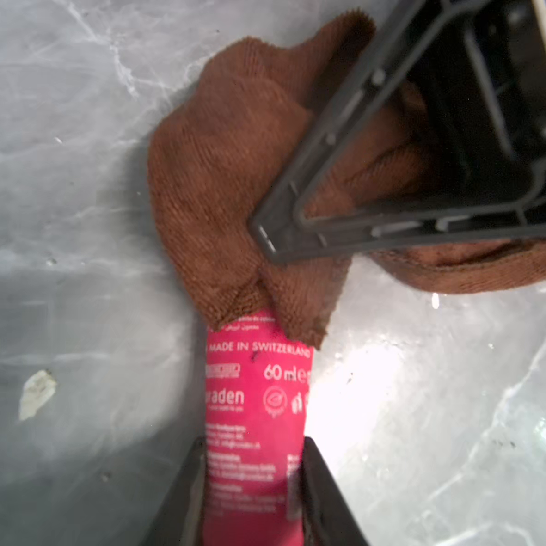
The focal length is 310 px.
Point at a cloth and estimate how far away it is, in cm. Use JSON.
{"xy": [237, 165], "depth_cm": 8.9}
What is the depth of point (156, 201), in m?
0.09
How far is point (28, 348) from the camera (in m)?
0.10
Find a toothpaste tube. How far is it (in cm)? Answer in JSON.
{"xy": [258, 406], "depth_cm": 8.8}
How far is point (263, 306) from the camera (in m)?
0.10
